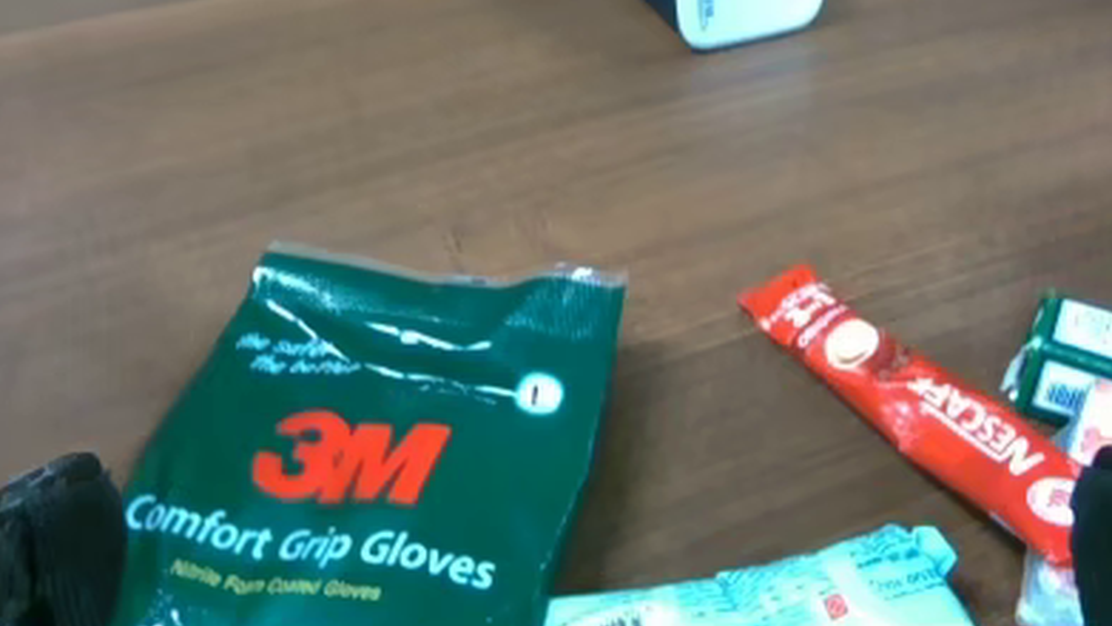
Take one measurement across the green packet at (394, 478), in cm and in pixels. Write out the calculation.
Real span ≈ 13.3 cm
Opposite edges: (138, 464), (581, 489)
Span in the image = √((581 − 138)² + (489 − 464)²) = 444 px
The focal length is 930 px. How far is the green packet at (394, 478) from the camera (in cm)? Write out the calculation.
Distance from the camera = focal length × real span / span in the image = 930 × 13.3 / 444 = 27.9 cm
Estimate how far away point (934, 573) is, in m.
0.219
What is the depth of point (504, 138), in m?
0.437
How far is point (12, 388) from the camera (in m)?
0.321
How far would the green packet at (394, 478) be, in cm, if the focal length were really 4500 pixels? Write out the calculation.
Distance from the camera = focal length × real span / span in the image = 4500 × 13.3 / 444 = 134.8 cm
